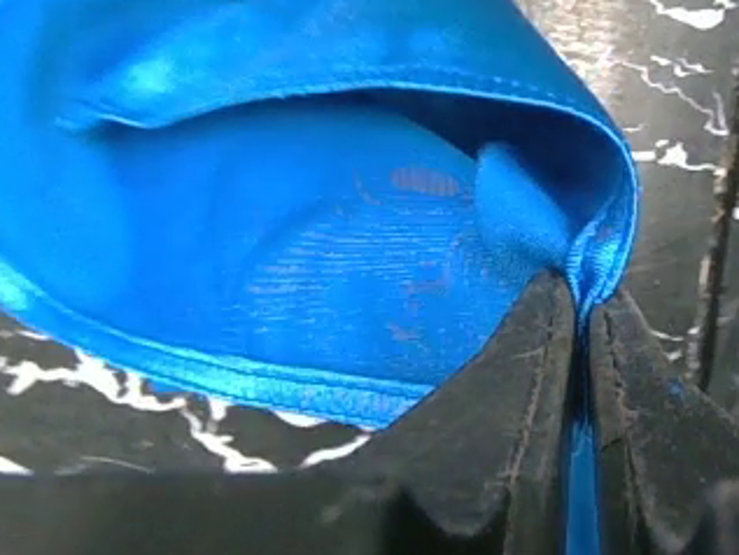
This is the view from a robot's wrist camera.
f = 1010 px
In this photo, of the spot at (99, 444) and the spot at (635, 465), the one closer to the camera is the spot at (635, 465).
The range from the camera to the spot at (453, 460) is 84 millimeters.
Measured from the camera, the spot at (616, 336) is 116 millimeters away.
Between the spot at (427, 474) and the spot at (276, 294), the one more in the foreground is the spot at (427, 474).
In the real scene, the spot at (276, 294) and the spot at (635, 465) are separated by 105 millimeters, point to point.
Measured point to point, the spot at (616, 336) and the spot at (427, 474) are 42 millimeters apart.
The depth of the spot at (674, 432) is 86 millimeters.
